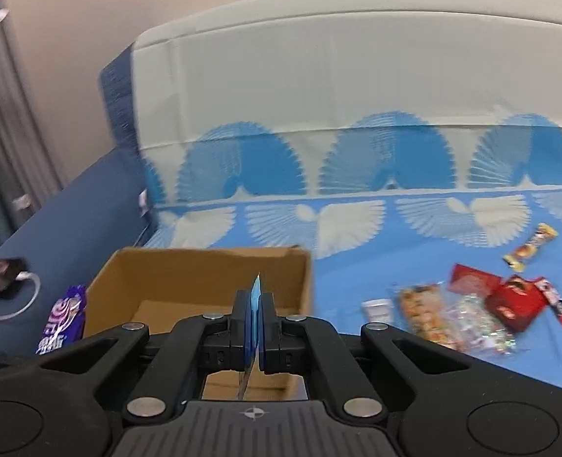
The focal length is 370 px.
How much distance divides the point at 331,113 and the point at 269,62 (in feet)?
0.492

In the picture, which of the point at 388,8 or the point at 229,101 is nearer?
the point at 388,8

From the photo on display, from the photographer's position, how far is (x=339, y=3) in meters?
0.576

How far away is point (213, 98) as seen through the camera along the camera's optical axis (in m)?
0.679

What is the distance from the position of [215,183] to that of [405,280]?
1.390ft

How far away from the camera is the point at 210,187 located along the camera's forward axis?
0.754 meters

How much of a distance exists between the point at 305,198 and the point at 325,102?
0.194 meters

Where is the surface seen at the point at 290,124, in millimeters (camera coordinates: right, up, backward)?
(19, 197, -679)

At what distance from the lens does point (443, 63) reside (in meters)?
0.584

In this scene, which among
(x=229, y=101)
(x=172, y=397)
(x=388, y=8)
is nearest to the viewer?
(x=172, y=397)

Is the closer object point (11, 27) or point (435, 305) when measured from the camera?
point (435, 305)

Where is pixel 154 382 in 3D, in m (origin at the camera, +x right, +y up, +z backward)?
(-0.024, -0.030, -0.064)

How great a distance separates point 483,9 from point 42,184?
124.3 cm

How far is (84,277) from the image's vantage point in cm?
53.0

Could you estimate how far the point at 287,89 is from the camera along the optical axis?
0.654 metres

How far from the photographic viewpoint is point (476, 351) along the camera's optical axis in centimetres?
39.1

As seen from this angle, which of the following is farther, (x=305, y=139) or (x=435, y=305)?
(x=305, y=139)

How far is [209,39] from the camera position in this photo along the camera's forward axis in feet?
2.090

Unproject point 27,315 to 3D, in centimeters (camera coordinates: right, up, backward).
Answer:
(-34.3, -12.3, -40.6)

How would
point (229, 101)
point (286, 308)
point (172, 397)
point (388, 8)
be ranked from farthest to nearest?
1. point (229, 101)
2. point (388, 8)
3. point (286, 308)
4. point (172, 397)

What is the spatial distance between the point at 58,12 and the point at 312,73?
766mm

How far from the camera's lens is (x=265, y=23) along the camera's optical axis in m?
0.611

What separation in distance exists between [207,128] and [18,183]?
57.9 cm
